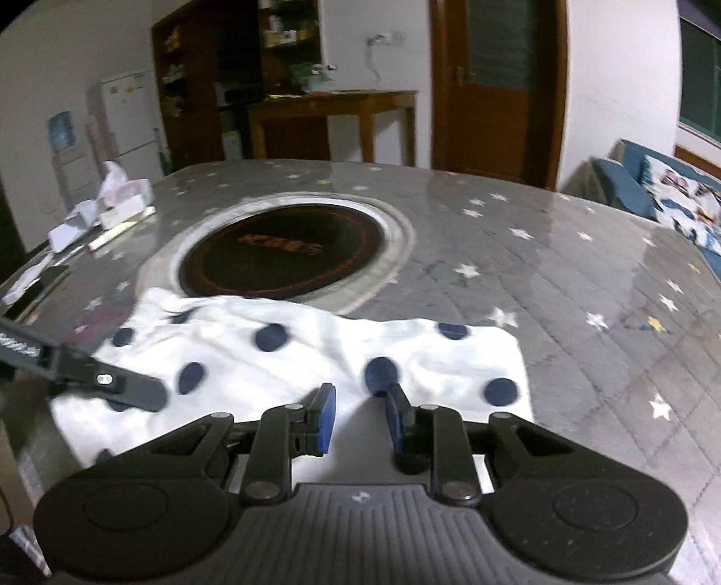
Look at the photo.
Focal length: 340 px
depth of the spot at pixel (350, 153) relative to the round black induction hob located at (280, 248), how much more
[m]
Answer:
2.04
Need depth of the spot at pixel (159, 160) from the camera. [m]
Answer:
2.83
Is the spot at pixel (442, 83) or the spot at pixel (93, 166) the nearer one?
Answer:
spot at pixel (442, 83)
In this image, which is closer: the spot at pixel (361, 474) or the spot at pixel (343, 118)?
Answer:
spot at pixel (361, 474)
